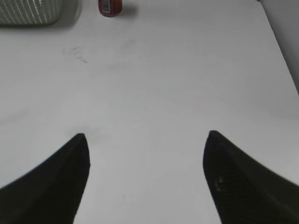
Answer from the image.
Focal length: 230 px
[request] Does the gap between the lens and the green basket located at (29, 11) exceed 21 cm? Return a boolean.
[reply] True
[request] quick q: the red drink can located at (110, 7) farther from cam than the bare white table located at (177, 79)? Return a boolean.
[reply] True
